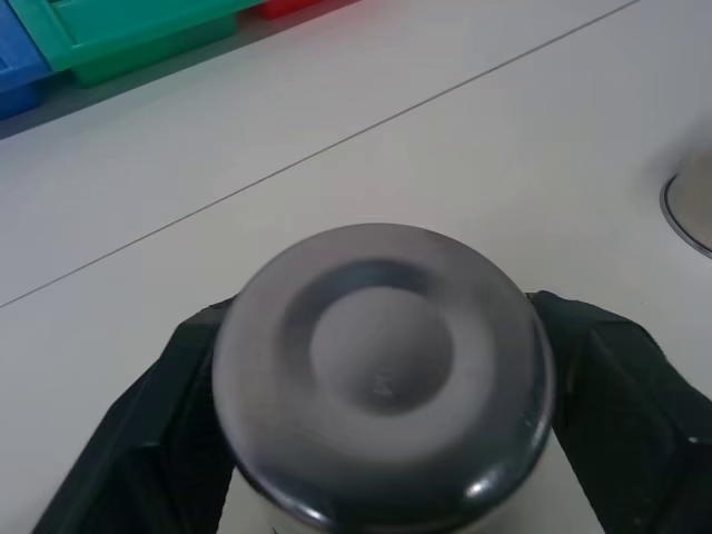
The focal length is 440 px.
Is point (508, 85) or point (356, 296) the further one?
point (508, 85)

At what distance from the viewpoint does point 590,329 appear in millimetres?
68

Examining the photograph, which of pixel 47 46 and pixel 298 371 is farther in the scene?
pixel 47 46

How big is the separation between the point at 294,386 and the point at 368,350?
0.012m

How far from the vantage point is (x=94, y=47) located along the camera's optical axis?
0.215 m

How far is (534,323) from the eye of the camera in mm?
69

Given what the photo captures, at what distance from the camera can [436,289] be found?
68 millimetres

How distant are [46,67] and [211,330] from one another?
21.7cm

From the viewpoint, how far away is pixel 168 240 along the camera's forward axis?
7.18 inches

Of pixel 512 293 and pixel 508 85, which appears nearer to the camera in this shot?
pixel 512 293

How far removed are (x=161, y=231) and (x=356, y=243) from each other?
0.462 ft

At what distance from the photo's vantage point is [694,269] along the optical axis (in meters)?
0.168

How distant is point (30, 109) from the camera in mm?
238

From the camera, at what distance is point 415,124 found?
0.223m

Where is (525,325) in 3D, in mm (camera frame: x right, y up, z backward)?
(26, -9, -67)

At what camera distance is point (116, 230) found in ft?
0.612

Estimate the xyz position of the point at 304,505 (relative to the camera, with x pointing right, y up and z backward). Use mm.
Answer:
(-7, -31, -56)

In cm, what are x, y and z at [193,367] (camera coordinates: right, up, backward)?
(-2.4, -1.5, -6.5)

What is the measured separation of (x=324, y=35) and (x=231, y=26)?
58 mm

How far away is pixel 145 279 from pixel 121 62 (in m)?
0.150

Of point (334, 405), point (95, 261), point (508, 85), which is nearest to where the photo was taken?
point (334, 405)

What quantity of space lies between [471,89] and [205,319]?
0.707 feet

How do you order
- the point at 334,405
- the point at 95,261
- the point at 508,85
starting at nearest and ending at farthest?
the point at 334,405 < the point at 95,261 < the point at 508,85
